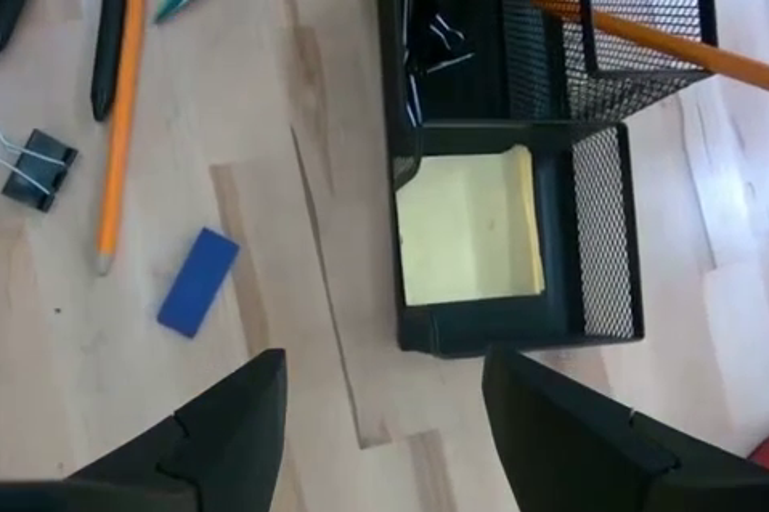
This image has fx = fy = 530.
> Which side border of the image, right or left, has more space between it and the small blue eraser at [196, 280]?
Right.
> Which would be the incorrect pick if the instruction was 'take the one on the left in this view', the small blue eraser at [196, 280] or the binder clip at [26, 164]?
The small blue eraser.
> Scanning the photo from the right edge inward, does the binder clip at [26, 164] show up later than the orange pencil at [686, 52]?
Yes.
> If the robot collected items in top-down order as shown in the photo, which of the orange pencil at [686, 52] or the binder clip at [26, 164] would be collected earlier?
The orange pencil.
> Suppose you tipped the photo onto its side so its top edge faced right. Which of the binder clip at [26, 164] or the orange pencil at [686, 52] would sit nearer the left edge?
The binder clip.
